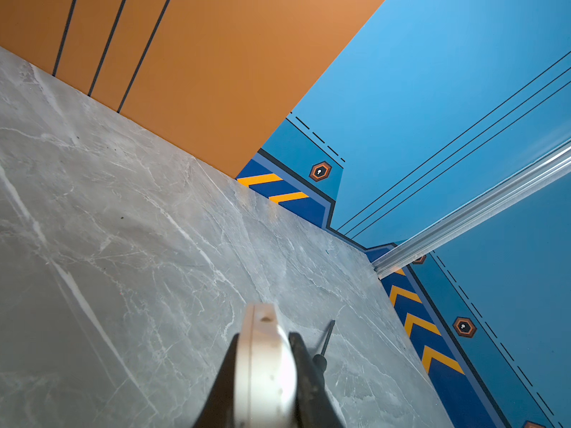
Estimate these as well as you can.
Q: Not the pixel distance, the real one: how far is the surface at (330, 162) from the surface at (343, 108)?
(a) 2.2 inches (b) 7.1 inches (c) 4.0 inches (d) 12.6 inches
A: (c)
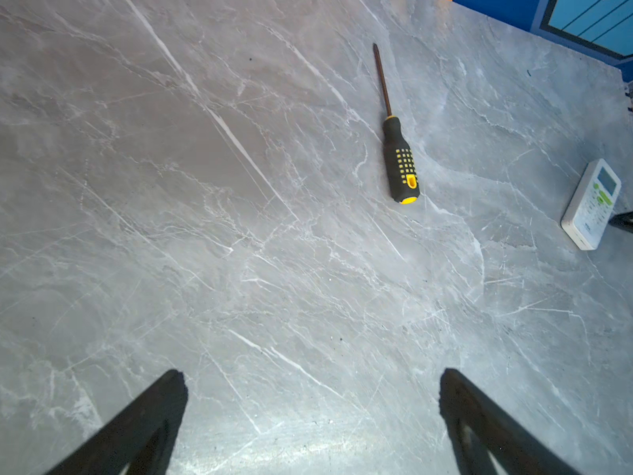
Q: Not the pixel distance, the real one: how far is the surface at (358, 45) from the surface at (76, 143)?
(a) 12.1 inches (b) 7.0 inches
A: (a)
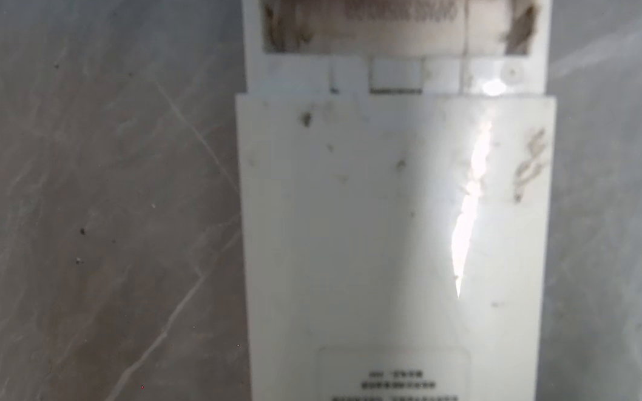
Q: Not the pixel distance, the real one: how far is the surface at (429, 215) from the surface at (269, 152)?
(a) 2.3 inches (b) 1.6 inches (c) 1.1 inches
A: (c)
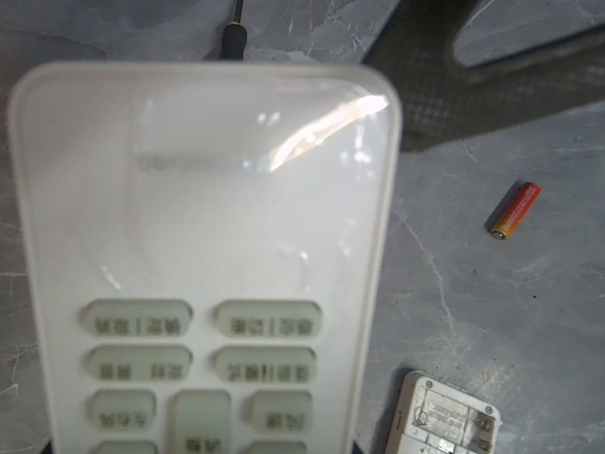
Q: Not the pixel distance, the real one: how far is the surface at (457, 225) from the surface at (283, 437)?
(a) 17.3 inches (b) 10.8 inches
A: (b)
